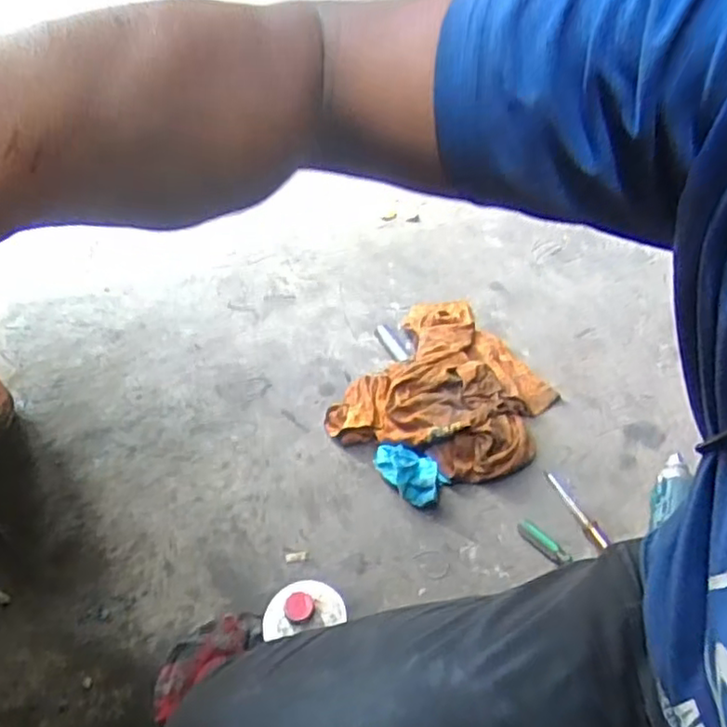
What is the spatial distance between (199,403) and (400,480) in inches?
15.28

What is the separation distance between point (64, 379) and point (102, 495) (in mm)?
283

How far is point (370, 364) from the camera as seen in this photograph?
1.141 meters

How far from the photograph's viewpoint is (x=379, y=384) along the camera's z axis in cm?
105.9

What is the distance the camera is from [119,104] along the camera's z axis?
0.719 ft

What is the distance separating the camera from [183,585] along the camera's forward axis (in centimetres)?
91.0

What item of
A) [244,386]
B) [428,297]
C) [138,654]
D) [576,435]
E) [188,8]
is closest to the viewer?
[188,8]

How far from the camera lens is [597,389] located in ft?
3.482

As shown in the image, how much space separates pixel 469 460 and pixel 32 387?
2.552 ft

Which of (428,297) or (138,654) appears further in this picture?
(428,297)

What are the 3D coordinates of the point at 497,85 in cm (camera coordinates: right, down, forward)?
(5.3, -11.1, 26.7)

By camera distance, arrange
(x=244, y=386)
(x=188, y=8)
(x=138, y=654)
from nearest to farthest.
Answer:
(x=188, y=8)
(x=138, y=654)
(x=244, y=386)

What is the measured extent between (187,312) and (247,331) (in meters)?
0.132

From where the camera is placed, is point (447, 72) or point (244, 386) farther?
point (244, 386)

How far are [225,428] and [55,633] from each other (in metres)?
0.371

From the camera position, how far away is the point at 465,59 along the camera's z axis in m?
0.272

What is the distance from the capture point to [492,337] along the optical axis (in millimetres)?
1145

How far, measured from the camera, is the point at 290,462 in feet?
3.379

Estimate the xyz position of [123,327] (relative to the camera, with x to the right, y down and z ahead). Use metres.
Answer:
(-0.462, -0.069, 1.292)

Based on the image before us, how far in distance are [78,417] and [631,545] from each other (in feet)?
3.008

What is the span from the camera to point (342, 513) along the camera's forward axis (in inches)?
39.10

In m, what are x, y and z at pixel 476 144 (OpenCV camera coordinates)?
(0.047, -0.092, 0.282)

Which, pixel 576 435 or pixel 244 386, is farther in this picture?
pixel 244 386
